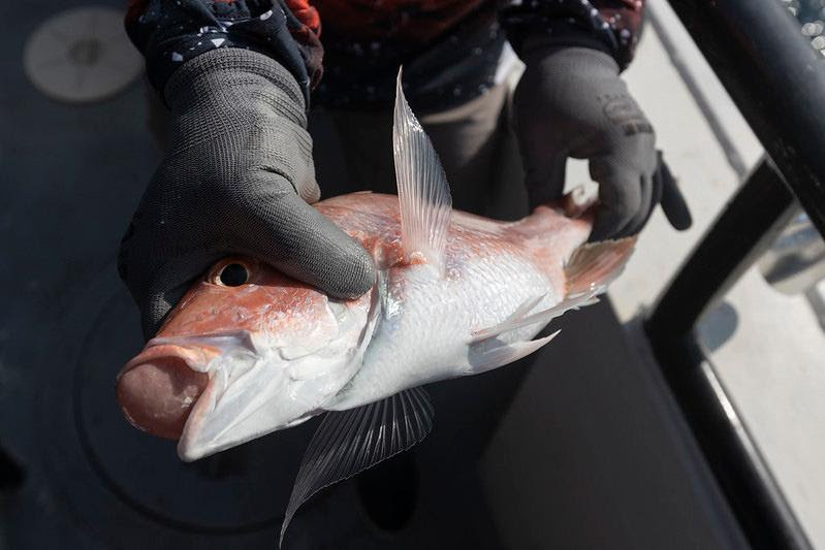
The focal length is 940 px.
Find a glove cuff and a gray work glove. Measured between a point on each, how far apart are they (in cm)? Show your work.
Glove cuff: at (234, 83), depth: about 60.8 cm
Gray work glove: at (233, 189), depth: about 55.6 cm
Gap across the image: about 7.4 cm
Depth gap = 60.8 - 55.6 = 5.2 cm
Straight-line distance = sqrt(gap across the image^2 + depth gap^2) = sqrt(7.4^2 + 5.2^2) = 9.0 cm
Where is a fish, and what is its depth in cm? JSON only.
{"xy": [372, 336], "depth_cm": 58.7}
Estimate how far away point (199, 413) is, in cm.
49.0
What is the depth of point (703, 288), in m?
0.71
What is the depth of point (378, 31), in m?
0.81
